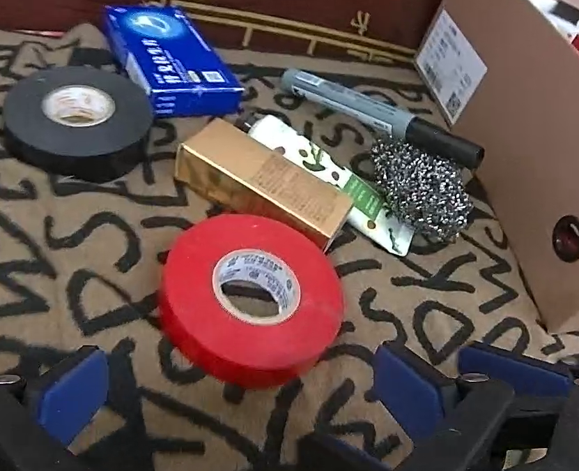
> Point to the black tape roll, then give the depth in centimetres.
(79, 122), 23.3 cm
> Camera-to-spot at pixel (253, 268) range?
22.1 cm
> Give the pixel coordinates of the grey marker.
(377, 114)
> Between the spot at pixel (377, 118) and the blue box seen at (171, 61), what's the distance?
12.3 cm
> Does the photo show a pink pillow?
no
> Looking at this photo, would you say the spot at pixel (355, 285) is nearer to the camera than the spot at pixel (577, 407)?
no
